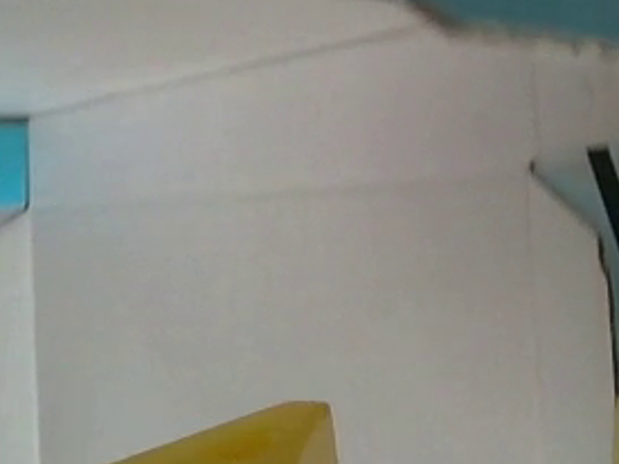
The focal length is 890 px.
From where the camera is, is the white panel at pixel <295, 246> the more distant one compared to point <599, 242>?
Yep.
Measure how far the white panel at pixel <295, 246> and point <494, 305> are from each other.
5.3 cm.
Tell me if point <14, 181> is beyond 15 cm from the camera.
Yep.
From where the camera is, is point <55, 390> the more distant one compared to point <120, 158>?
Yep.
Out of point <289, 381> and point <494, 305>, which is closer in?
Point <494, 305>.
